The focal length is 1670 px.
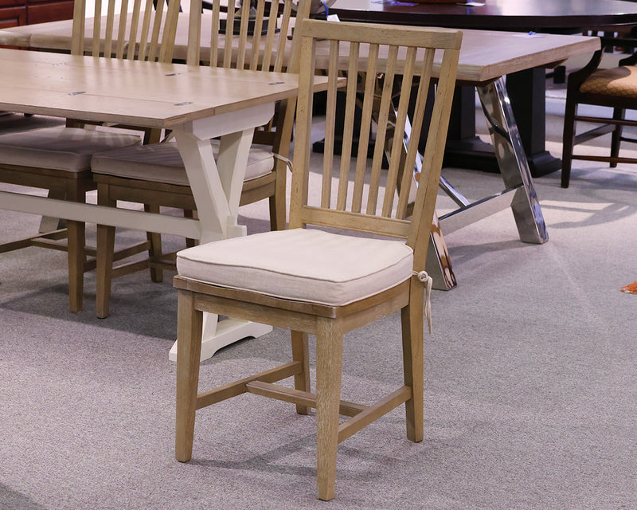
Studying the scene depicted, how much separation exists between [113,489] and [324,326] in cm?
60

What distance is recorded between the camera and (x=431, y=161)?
355 centimetres

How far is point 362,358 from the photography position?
4.72 meters

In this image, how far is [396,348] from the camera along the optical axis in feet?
16.0

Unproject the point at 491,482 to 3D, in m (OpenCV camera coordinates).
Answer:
(0.37, 0.48, 3.52)

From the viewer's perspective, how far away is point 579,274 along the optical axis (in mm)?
6041

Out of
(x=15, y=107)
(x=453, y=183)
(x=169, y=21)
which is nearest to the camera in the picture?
(x=15, y=107)

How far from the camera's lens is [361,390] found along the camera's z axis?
4346 millimetres

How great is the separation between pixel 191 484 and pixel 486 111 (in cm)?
343

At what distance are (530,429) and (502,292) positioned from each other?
1797 mm

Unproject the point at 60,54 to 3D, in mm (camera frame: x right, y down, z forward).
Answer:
(-918, -711, 5920)

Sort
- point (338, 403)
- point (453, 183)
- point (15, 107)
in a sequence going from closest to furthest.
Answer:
point (338, 403) → point (15, 107) → point (453, 183)

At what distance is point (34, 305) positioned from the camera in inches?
213

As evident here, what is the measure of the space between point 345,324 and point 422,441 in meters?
0.70

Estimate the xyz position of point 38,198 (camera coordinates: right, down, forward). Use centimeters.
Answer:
(-86, -17, 514)

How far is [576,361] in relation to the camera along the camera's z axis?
15.4ft

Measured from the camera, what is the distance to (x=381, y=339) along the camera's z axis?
16.4ft

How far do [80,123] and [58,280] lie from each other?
69 centimetres

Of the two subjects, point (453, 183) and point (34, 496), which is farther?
point (453, 183)

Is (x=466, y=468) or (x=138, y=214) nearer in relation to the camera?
(x=466, y=468)

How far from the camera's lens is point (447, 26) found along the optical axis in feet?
24.2

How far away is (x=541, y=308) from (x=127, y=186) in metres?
1.42

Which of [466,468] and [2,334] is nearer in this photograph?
[466,468]
